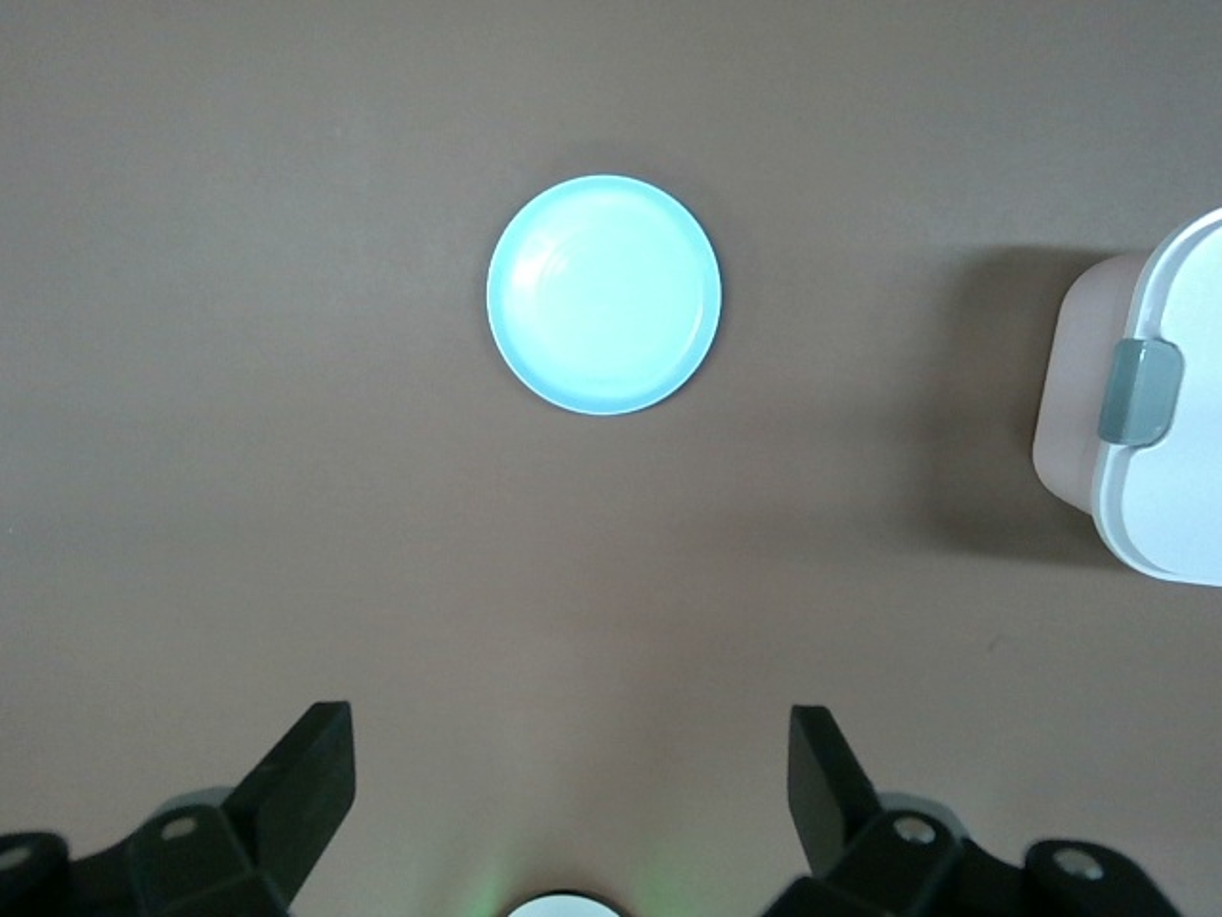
- i wonder if the light blue plate at (x=604, y=281) is wider than 96 millimetres
Reply YES or NO.
- YES
- Estimate the distance from the camera to the light blue plate at (x=604, y=281).
- Somewhere near 592 millimetres.
